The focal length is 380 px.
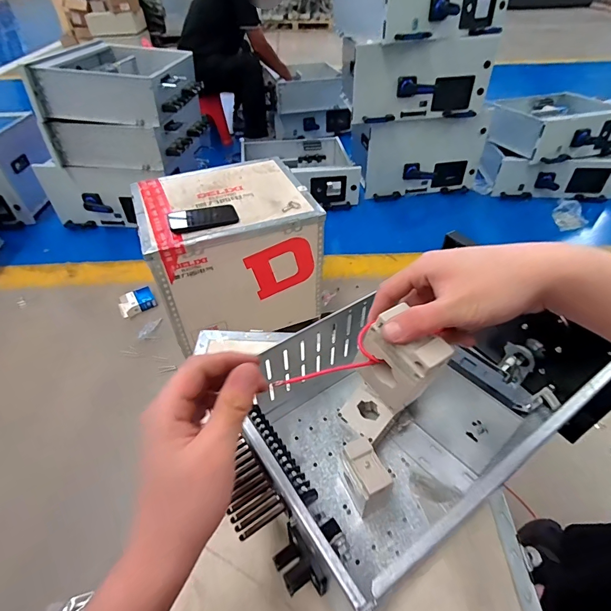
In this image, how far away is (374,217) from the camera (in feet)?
6.104

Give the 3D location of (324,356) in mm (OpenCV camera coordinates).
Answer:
(25, 70, 510)

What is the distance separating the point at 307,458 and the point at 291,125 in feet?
7.398

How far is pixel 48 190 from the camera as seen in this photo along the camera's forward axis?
64.13 inches

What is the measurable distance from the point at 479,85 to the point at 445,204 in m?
0.515

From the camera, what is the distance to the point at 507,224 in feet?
5.769

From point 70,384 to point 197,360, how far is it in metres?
1.361

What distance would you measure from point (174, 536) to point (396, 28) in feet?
5.468

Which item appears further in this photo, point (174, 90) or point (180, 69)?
point (180, 69)

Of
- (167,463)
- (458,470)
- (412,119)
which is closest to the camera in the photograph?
(167,463)

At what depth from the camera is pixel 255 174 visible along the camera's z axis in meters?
1.097

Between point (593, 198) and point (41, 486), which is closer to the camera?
point (41, 486)

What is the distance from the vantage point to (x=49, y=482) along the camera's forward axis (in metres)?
1.177

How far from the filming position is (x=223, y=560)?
1.406 ft

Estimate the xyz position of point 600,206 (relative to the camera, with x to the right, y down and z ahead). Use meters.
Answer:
(1.455, -0.489, 1.849)

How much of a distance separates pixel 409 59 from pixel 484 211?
0.769m

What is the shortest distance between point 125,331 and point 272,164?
2.496 ft

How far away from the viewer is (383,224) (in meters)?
1.858

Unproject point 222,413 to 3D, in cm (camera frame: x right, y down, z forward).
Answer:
(-5.5, 7.2, 24.9)

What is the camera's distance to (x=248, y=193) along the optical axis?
1.018m

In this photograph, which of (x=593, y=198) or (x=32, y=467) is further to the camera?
(x=593, y=198)

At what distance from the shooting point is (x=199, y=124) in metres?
1.760

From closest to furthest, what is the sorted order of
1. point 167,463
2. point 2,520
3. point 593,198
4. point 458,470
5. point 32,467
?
point 167,463
point 458,470
point 2,520
point 32,467
point 593,198
